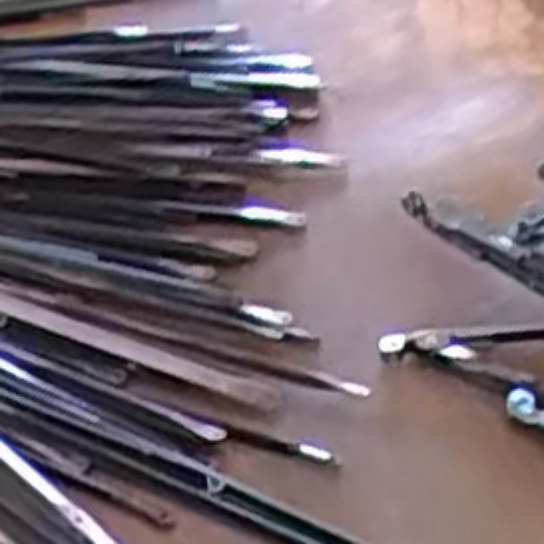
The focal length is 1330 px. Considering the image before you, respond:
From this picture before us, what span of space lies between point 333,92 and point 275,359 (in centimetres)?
12.2

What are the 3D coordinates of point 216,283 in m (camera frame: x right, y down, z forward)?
(-0.015, 0.003, 0.353)

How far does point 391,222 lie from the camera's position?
36.5 cm

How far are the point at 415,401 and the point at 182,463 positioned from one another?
5.9 centimetres

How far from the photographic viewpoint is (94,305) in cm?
34.4

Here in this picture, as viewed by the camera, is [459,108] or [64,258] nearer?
[64,258]

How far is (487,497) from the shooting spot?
292 mm

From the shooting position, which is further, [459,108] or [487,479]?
[459,108]

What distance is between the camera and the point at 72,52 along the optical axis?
42.6cm

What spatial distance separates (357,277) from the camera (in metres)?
0.354

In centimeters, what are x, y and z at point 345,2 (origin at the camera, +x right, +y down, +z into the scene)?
(2.5, -9.3, 45.9)

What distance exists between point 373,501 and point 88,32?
0.218 metres

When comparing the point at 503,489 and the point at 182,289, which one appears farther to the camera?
the point at 182,289

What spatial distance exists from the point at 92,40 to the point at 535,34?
0.149 m

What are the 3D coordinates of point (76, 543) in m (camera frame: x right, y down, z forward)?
(-0.042, 0.059, 0.286)

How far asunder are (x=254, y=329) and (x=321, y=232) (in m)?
0.045

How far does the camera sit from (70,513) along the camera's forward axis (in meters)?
0.288

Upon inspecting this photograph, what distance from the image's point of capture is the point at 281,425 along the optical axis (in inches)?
12.33

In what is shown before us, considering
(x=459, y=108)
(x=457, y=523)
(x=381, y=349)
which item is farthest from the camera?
(x=459, y=108)

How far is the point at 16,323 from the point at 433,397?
0.354 ft

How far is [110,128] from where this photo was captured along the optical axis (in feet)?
1.290

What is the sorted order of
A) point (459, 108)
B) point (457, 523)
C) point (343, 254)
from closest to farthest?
1. point (457, 523)
2. point (343, 254)
3. point (459, 108)

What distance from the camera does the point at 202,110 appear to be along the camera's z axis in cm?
39.7
